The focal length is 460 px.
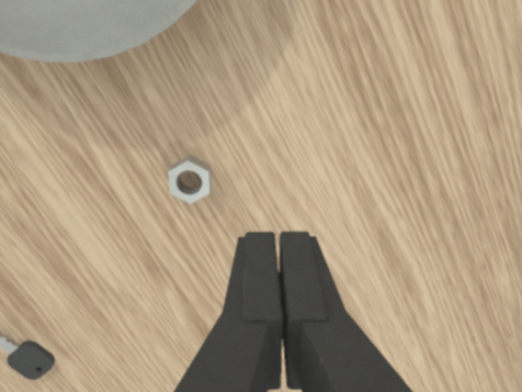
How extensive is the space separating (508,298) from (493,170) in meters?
0.081

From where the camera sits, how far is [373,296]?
0.260 meters

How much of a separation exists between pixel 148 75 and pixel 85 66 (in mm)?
28

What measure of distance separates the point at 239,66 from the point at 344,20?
0.051 meters

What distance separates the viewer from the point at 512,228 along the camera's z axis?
0.801 ft

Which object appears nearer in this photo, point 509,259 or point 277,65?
point 277,65

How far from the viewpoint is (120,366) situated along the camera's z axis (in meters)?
0.277

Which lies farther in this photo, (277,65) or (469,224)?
(469,224)

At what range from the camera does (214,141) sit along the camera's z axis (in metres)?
0.224

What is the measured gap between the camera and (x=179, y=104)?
0.217 metres

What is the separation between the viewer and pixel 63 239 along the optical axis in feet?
0.799

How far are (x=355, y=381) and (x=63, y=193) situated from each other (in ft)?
0.676

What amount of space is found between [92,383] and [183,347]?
64 millimetres

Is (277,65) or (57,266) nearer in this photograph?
(277,65)

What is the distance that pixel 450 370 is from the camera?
282 millimetres

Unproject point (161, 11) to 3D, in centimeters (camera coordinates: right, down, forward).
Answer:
(-3.8, -7.1, 17.8)

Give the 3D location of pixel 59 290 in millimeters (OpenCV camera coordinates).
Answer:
(-112, 53, 256)

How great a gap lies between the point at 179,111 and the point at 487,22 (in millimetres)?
145

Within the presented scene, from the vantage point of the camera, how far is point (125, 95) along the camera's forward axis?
215 millimetres

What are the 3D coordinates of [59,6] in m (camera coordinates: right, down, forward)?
(-0.082, -0.078, 0.189)

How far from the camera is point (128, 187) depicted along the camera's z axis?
0.233 metres
